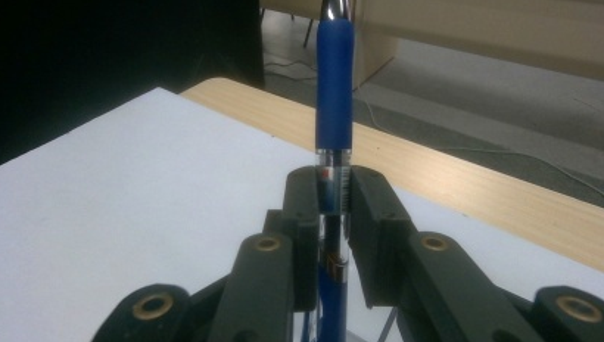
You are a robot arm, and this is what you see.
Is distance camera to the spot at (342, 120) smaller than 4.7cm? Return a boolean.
false
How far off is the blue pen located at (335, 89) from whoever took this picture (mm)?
about 83mm
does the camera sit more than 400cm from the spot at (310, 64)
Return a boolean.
false
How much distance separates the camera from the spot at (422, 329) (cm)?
about 6.1cm
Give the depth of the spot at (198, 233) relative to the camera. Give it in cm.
about 25.2cm
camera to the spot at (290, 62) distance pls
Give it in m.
about 2.039m
